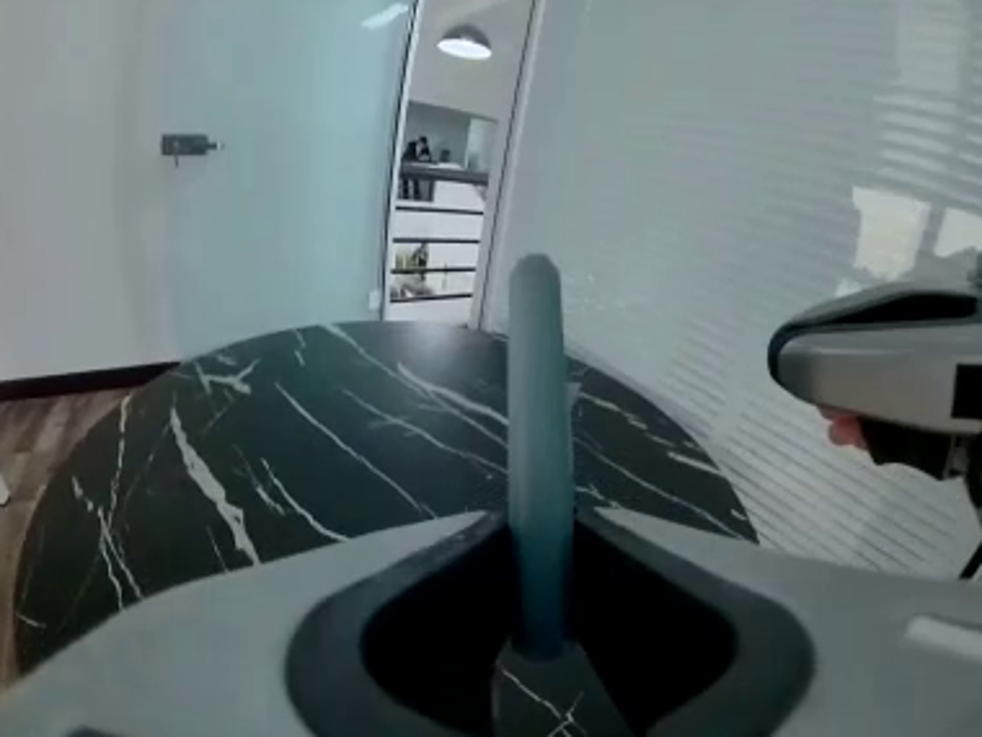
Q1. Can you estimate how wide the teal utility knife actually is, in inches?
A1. 0.7 inches

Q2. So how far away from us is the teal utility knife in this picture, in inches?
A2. 4.2 inches

